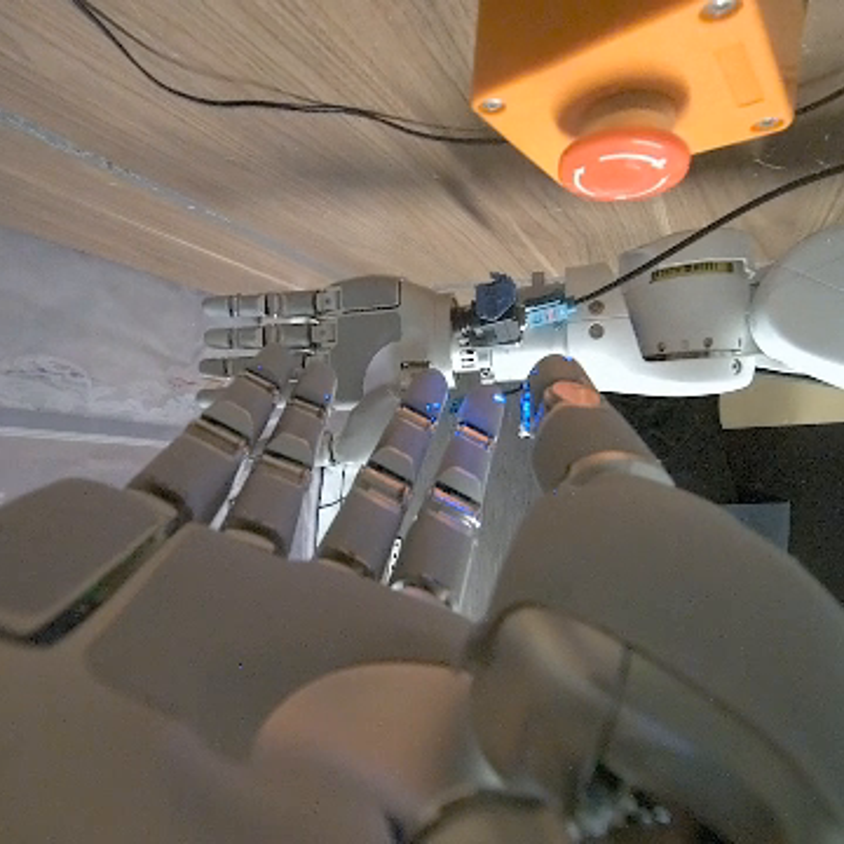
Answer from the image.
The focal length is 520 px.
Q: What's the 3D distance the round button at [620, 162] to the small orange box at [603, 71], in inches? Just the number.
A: 1.0
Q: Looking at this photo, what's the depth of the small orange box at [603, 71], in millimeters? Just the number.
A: 154
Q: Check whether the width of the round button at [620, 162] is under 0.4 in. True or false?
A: False
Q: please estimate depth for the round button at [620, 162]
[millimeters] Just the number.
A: 166
